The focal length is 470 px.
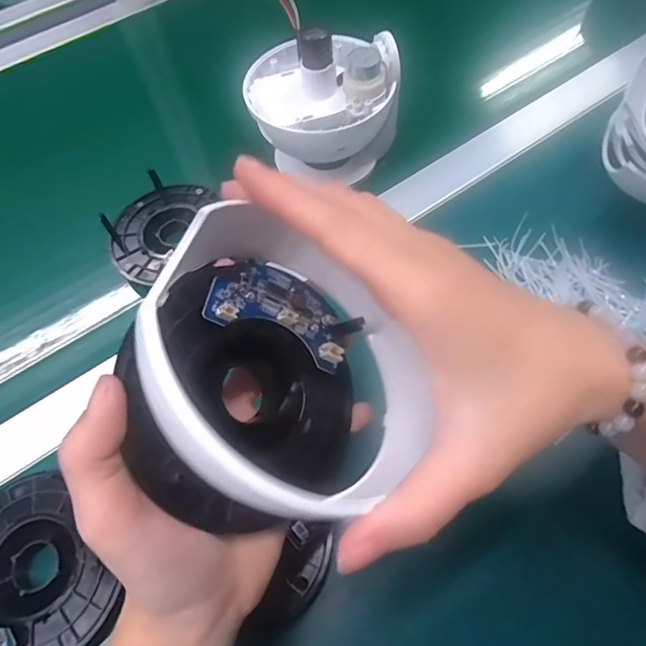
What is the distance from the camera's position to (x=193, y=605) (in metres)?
0.165

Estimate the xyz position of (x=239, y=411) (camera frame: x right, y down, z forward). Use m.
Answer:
(-0.037, 0.040, 0.211)

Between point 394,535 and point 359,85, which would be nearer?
point 394,535

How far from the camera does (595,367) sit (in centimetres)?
15.2

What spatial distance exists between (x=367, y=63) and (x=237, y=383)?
0.851ft

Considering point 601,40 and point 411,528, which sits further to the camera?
point 601,40

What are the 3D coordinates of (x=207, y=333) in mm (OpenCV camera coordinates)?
(-46, 4, 188)

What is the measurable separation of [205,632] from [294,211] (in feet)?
0.497

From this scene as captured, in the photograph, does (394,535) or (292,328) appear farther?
(292,328)

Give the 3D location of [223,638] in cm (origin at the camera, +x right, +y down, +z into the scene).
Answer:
(-3.8, 12.0, 17.8)

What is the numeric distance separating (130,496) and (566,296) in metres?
0.318

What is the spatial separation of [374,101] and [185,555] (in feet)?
1.086

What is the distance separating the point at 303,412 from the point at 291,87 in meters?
0.290

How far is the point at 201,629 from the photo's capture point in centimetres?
16.7

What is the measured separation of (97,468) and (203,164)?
736 millimetres

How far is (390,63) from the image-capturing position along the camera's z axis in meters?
0.356

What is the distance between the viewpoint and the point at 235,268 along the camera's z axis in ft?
0.625

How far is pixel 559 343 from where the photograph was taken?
15.0 centimetres

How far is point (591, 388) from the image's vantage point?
150 mm

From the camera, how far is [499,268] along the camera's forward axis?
364mm

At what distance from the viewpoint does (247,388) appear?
0.716 feet

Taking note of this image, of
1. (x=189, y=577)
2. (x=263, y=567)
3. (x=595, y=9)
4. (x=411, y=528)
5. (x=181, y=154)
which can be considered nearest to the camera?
(x=411, y=528)

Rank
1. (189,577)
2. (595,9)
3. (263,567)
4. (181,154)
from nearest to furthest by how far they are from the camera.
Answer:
(189,577) < (263,567) < (595,9) < (181,154)
